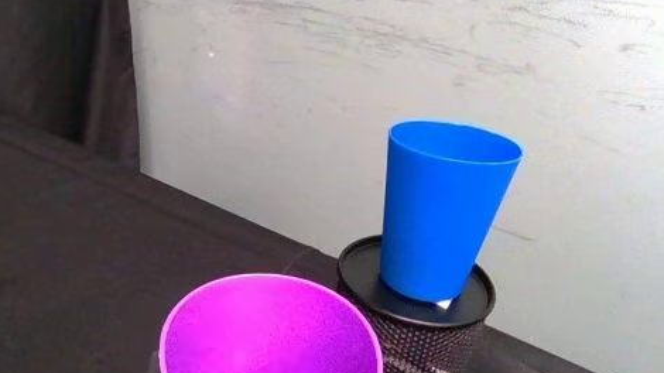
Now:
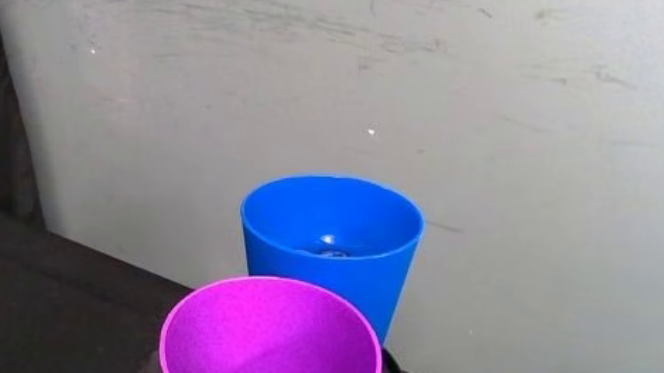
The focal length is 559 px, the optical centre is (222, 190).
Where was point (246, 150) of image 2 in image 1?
[339, 152]
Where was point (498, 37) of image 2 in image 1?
[584, 65]
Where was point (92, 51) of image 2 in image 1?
[210, 54]
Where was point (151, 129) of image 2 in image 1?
[253, 127]
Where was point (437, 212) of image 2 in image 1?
[512, 221]
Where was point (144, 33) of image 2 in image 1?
[261, 41]
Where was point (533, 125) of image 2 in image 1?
[610, 145]
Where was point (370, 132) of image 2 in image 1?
hidden
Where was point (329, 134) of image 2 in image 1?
hidden
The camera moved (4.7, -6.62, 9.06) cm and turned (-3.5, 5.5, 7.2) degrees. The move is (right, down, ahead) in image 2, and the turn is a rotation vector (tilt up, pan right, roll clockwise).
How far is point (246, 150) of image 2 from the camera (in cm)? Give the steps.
Same point in image 1: (339, 152)
Lens distortion: small
Corrected for the turn = (339, 152) rotated by (3.5, -5.5, -7.2) degrees = (277, 107)
Shift in y = 107 - 150 = -43 px
Pixels from centre = 107 - 190 = -83 px
Depth = (focal length * move down - pixels from centre * move ahead) / shift = (559 * (-6.62) - (-83) * 9.06) / (-43) = (-3700.58 - (-751.98)) / (-43) = -2948.6 / (-43) = 68.6 cm
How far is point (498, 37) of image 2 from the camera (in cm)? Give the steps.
Same point in image 1: (584, 65)
Lens distortion: small
Corrected for the turn = (584, 65) rotated by (3.5, -5.5, -7.2) degrees = (498, -3)
Shift in y = -3 - 37 = -40 px
Pixels from centre = -3 - 190 = -193 px
Depth = (focal length * move down - pixels from centre * move ahead) / shift = (559 * (-6.62) - (-193) * 9.06) / (-40) = (-3700.58 - (-1748.58)) / (-40) = -1952 / (-40) = 48.8 cm
